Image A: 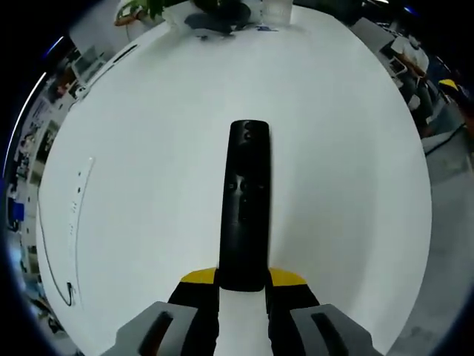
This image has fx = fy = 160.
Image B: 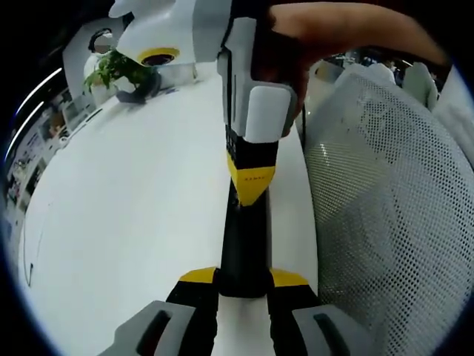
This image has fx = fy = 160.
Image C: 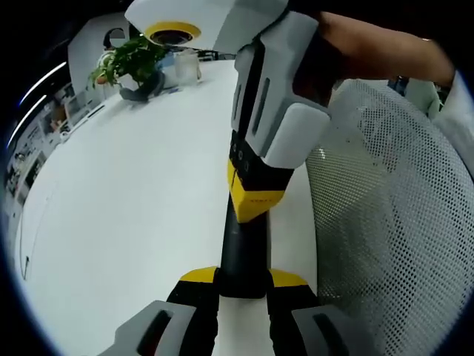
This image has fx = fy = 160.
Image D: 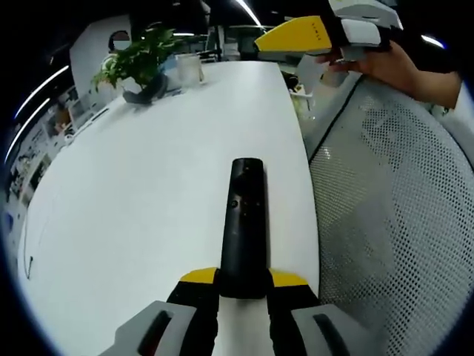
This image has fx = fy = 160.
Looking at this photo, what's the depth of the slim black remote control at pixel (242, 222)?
Roughly 12.7cm.
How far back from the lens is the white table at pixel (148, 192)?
The camera is 17.7cm from the white table at pixel (148, 192).
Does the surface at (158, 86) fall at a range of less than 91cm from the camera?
yep
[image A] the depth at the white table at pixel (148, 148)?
Depth: 16.3cm.
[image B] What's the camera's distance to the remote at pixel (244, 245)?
Around 12.4cm.
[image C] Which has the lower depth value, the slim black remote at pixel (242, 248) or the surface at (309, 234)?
I'd say the slim black remote at pixel (242, 248).
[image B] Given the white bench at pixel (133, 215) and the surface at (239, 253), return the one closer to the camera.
the surface at (239, 253)
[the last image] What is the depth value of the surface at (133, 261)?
About 12.3cm.
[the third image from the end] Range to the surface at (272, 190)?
Depth: 17.3cm.
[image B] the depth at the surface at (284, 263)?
The camera is 12.6cm from the surface at (284, 263).
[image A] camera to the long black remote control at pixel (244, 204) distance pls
Its depth is about 11.7cm.
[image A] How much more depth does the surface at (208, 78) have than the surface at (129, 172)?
2.8cm more distance.
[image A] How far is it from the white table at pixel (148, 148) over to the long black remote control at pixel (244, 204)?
approx 14.2cm
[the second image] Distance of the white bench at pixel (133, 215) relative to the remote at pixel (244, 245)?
It comes to 13.9cm.
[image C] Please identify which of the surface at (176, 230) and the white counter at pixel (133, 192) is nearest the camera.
The closer one is the surface at (176, 230).
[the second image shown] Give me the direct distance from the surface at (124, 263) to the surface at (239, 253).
Estimated: 13.0cm.
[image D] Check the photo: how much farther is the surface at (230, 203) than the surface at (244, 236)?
By about 2.4cm.
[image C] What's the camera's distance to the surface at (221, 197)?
I'd estimate 17.1cm.
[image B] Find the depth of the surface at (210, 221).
15.2cm or so.
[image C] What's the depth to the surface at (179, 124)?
I'd estimate 27.0cm.
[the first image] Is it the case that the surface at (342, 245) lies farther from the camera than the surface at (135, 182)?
nope
